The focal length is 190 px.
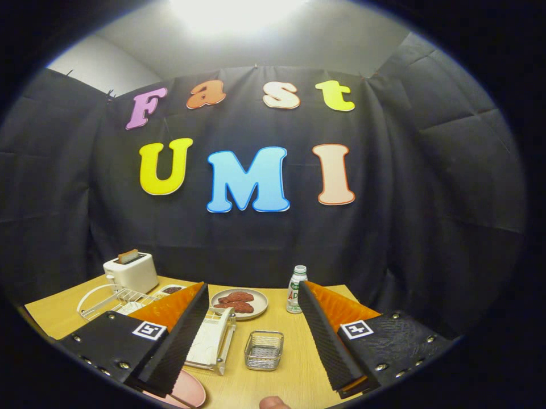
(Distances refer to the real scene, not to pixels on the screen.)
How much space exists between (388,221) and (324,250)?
34.7 centimetres

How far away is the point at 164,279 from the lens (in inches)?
27.34

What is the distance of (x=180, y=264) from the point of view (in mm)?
736

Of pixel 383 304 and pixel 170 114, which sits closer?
pixel 383 304

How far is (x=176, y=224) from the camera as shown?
74.4 cm

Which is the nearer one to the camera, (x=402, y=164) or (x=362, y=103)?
(x=402, y=164)

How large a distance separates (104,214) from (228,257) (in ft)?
2.496

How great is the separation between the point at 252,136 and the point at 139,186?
0.609m

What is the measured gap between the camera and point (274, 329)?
419 millimetres

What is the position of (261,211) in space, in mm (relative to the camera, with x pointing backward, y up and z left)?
(-741, -32, 44)

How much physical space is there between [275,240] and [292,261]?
0.123 meters

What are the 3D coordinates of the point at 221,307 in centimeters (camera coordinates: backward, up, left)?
(-50.3, -38.3, 16.1)

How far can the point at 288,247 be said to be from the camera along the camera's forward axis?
731 mm

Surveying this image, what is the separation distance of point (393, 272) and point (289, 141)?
2.761ft

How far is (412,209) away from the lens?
631mm

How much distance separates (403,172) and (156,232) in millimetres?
1181

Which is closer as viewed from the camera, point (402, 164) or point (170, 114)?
point (402, 164)

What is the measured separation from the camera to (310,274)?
72.6 cm

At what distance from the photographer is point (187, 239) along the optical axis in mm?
742

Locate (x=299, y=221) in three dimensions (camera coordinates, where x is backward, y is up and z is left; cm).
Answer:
(-73.6, -7.8, -10.6)

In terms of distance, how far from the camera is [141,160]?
745 mm
